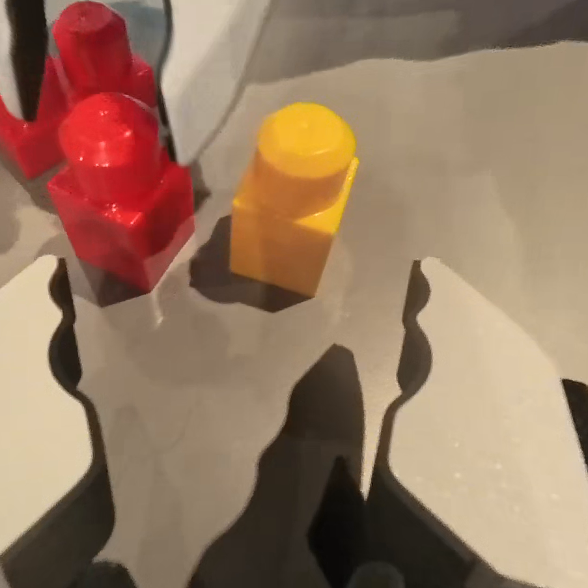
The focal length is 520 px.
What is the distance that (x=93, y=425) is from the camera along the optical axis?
0.07 m

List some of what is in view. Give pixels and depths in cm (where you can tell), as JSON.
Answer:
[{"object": "yellow block", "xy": [291, 200], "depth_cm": 14.5}, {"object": "longer red block", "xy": [44, 99]}, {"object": "single red block", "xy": [122, 207], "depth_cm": 14.5}]

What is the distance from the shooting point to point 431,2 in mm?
274

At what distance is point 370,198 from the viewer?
0.21 meters

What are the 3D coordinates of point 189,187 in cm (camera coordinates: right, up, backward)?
(-3.4, 3.5, -16.5)

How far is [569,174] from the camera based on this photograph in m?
0.23

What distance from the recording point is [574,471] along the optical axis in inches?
3.04

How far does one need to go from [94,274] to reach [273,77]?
0.405 ft

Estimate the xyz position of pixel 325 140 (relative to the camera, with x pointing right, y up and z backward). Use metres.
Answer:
(0.008, 0.040, -0.139)

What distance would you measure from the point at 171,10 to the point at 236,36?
0.050 ft

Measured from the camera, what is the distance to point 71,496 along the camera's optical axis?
6.5cm

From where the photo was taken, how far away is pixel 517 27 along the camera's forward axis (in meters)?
0.27

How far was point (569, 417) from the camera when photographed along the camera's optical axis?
0.09 meters
